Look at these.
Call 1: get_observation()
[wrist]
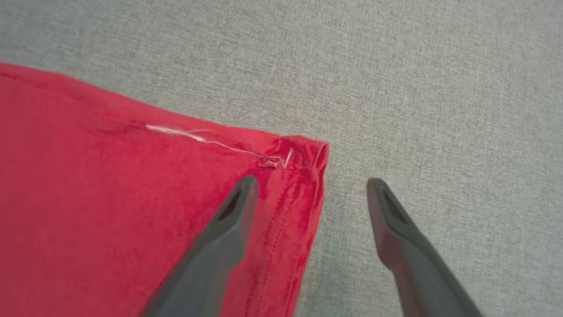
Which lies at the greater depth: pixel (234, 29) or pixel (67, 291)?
pixel (234, 29)
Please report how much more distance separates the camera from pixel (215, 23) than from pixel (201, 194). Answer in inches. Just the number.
0.9
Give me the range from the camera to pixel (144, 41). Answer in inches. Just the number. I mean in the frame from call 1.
5.9
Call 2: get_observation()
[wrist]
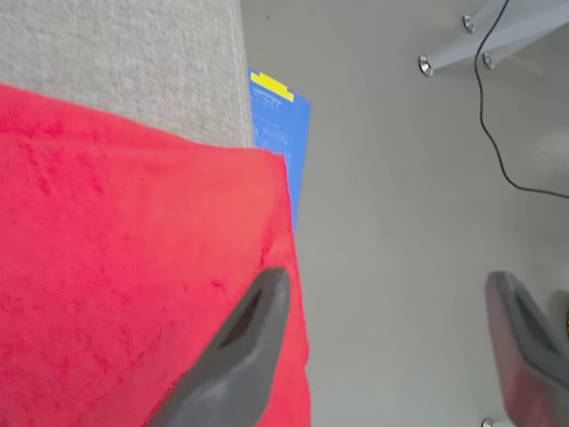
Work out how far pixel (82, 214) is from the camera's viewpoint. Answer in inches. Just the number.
7.1
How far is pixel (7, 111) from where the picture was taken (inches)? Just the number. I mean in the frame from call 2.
6.8
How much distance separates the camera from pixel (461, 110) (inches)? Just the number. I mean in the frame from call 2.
44.2
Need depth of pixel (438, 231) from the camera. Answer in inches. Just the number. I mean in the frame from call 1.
5.8
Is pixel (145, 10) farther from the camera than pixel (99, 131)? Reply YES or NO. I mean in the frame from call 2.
YES
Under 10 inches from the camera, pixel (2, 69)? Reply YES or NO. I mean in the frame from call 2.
YES
